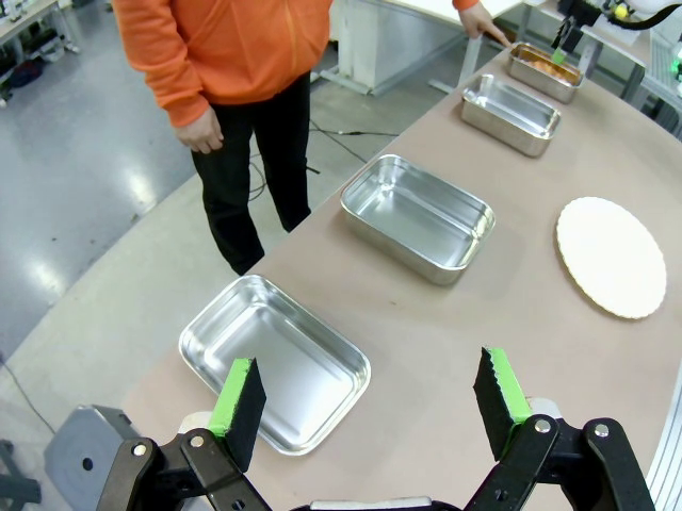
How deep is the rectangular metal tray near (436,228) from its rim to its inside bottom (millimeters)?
49
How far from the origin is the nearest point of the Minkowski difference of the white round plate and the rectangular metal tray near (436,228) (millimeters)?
120
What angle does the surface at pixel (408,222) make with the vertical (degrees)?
89
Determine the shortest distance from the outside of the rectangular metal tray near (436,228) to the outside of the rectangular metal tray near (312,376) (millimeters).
125
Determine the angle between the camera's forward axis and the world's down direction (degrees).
33
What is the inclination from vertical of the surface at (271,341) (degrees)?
89
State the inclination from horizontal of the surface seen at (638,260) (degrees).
3
